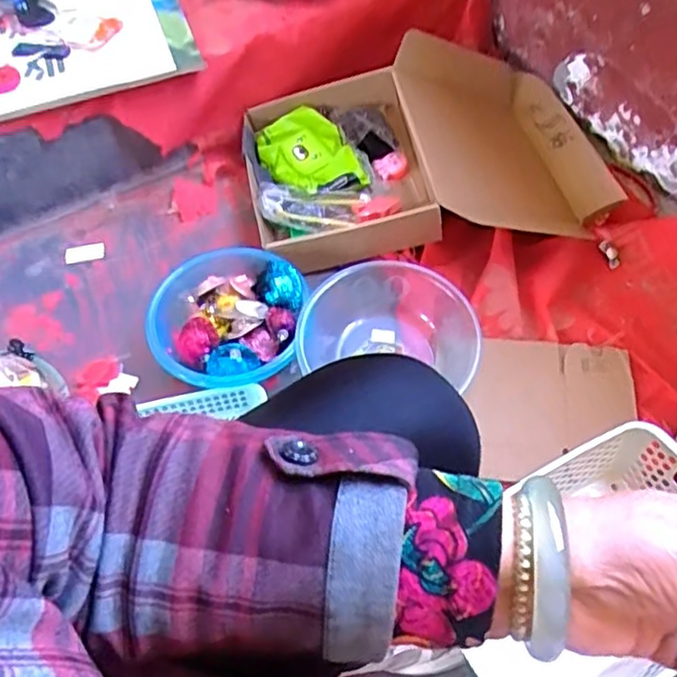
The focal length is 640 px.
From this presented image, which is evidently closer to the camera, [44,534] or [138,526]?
[44,534]

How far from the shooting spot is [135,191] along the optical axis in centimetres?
110.2

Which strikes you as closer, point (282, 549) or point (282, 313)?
point (282, 549)

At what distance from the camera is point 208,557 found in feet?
0.889

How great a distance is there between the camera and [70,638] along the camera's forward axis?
0.237m

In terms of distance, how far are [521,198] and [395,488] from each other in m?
0.862

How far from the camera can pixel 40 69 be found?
1.047 metres

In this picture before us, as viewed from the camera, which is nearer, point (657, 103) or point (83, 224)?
point (657, 103)

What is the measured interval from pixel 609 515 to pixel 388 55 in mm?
1030

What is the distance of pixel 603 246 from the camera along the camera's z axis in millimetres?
971

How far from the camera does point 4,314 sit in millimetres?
1003

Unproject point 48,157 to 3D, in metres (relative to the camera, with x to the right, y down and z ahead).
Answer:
(-0.462, -0.288, 1.013)

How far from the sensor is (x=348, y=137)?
1020 millimetres

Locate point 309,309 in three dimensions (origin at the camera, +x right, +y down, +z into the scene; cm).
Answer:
(-4.0, -4.0, 87.8)

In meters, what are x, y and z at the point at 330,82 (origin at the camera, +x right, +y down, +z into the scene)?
(-0.014, -0.447, 1.108)

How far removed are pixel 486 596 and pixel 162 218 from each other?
0.945 meters

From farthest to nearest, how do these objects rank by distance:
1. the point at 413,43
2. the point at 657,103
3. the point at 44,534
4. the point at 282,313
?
the point at 413,43, the point at 657,103, the point at 282,313, the point at 44,534

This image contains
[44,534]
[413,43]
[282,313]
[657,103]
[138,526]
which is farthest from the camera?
[413,43]

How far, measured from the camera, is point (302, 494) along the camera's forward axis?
277 millimetres

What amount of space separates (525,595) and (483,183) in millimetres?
876

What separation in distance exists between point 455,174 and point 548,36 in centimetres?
29.2

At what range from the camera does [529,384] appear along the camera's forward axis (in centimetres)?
84.6

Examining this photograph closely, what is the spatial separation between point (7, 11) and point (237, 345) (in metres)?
0.789
